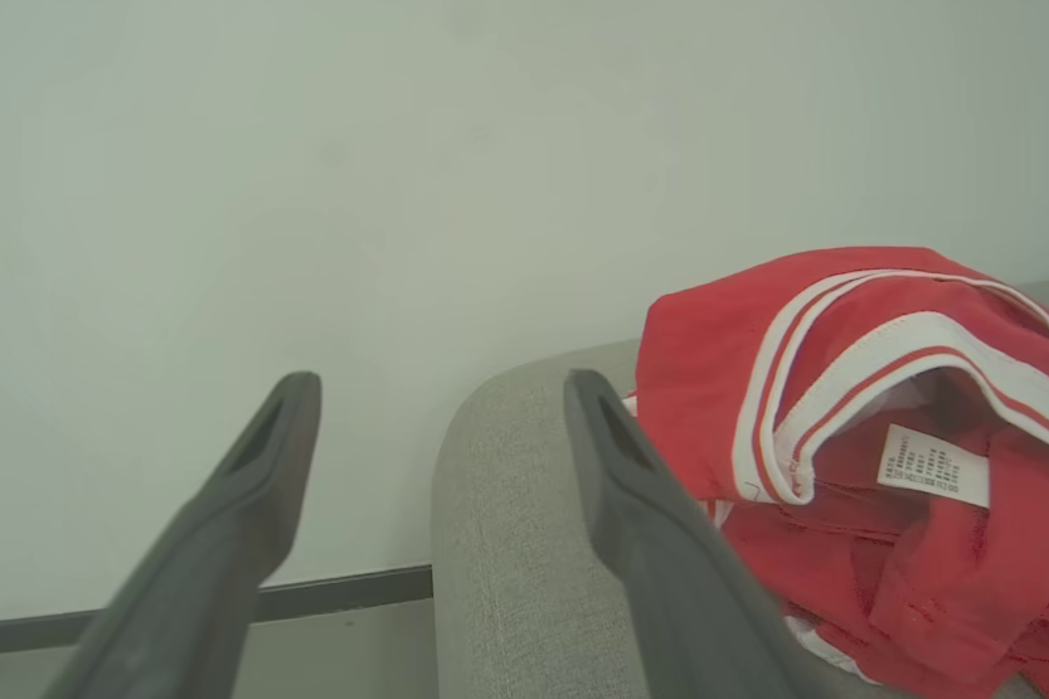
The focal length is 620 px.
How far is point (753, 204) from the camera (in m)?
0.501
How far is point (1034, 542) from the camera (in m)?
0.175
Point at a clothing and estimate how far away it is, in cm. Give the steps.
Pixel: (919, 465)
Opposite edges: (905, 688), (1048, 312)
Apparent size = sqrt((1048 - 905)^2 + (688 - 312)^2) = 402 px
True size ≈ 13.5 cm
Depth = focal length * true size / apparent size = 620 * 13.5 / 402 = 20.8 cm
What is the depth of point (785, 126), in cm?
47.1
